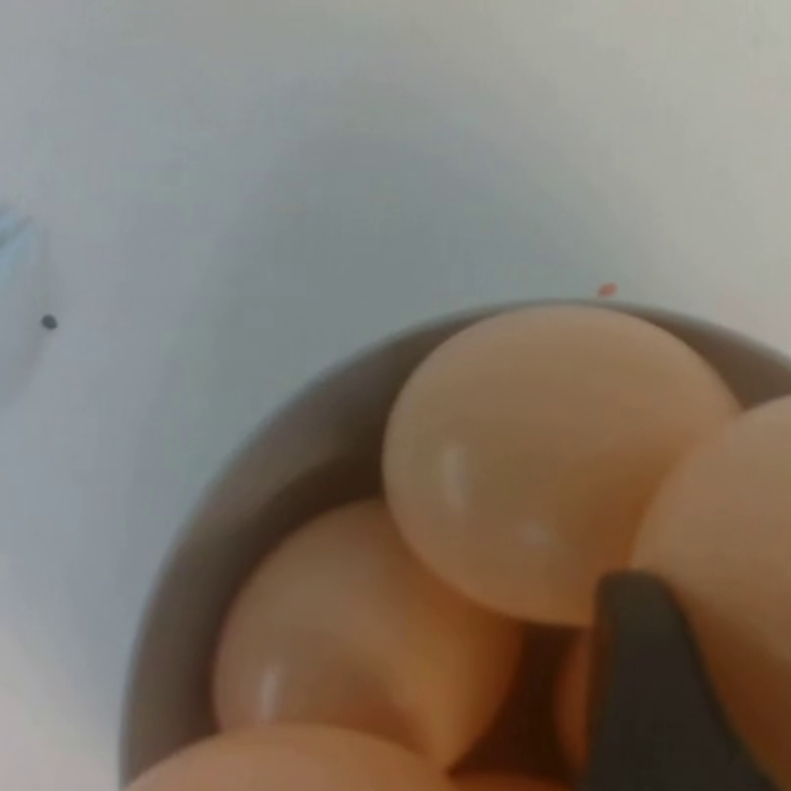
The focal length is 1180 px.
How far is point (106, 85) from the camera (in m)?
0.24
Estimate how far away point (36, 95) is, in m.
0.24
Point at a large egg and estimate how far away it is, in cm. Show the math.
Position in the image: (342, 632)
Edges: (235, 604), (518, 651)
Span in pixels = √((518 - 235)² + (651 - 604)²) = 287 px
Real span ≈ 4.0 cm
Distance = focal length × real span / span in pixels = 1180 × 4.0 / 287 = 16.4 cm
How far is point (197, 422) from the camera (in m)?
0.23
